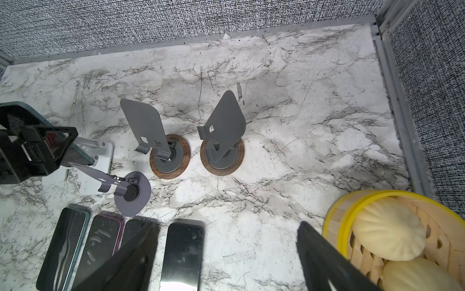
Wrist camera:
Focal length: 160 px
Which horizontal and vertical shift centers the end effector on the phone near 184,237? 8.0 cm to the left, 19.9 cm down
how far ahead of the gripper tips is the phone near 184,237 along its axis ~13.5 cm
